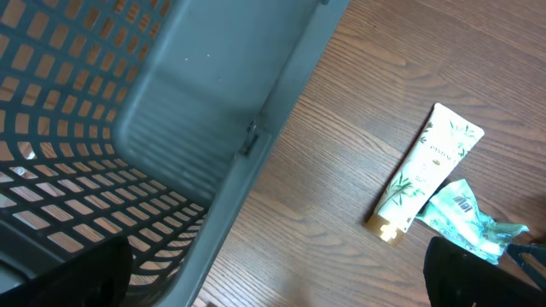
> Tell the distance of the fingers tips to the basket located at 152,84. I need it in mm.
Close to 447 mm.
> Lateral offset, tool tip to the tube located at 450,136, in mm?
249 mm to the right or so.
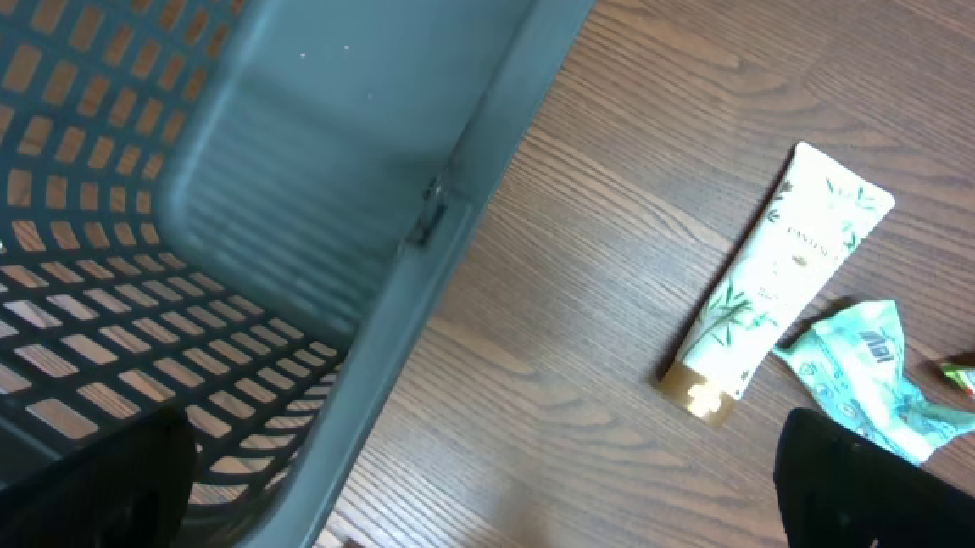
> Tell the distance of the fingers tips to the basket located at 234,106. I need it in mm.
Close to 447 mm.
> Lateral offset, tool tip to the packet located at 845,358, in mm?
253 mm to the right or so.
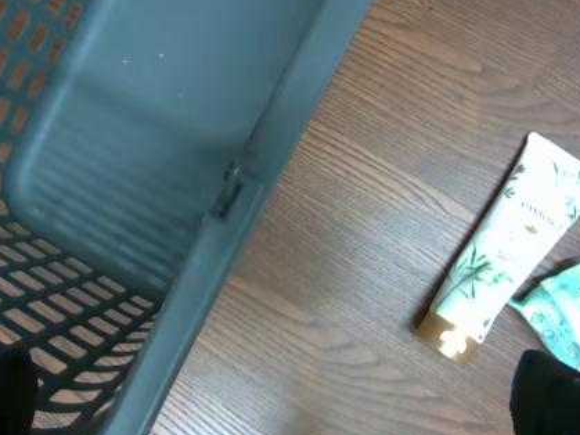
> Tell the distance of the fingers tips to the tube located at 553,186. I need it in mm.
Close to 391 mm.
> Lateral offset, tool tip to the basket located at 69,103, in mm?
206 mm to the left or so.
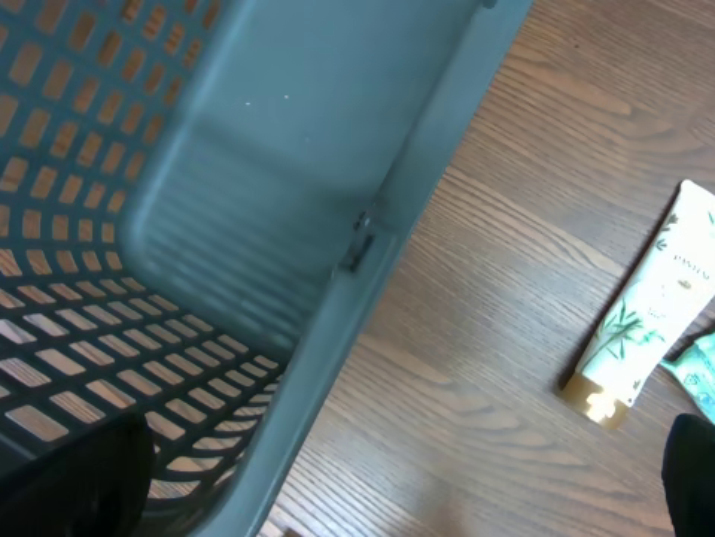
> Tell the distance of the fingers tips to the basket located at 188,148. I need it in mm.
Close to 447 mm.
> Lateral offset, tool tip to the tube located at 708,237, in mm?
249 mm to the right or so.
